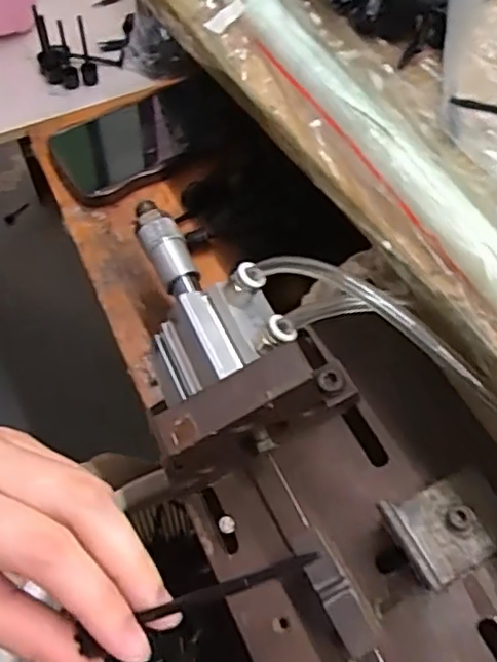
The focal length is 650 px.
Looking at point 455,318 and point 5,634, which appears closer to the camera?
point 5,634

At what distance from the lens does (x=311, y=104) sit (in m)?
0.319

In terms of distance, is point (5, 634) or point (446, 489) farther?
point (446, 489)

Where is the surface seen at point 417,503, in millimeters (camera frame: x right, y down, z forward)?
(77, 78, 318)

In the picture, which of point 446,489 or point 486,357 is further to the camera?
point 446,489

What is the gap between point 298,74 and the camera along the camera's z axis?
325 mm

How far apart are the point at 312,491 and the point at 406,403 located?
75 mm

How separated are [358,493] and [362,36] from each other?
243 millimetres

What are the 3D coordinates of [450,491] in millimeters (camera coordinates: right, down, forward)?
(91, 71, 315)

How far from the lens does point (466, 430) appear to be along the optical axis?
0.360 metres

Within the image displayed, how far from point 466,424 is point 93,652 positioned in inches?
8.65

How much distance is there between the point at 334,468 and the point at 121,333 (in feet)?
0.524

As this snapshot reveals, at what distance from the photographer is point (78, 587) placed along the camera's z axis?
0.676 ft

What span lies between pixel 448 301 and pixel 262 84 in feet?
0.502

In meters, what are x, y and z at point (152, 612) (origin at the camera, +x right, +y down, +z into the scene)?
(-0.032, 0.091, 0.223)

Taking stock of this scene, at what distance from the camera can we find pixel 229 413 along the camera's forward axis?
0.284m

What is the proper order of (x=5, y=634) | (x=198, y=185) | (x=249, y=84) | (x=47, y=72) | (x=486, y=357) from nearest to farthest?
(x=5, y=634)
(x=486, y=357)
(x=249, y=84)
(x=198, y=185)
(x=47, y=72)

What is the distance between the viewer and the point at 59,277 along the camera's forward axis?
1303 millimetres

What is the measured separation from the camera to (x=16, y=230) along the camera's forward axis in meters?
1.333

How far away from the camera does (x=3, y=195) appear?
4.605ft

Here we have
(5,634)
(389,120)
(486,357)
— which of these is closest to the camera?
(5,634)

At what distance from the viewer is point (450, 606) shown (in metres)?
0.305

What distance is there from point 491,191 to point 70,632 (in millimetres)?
250
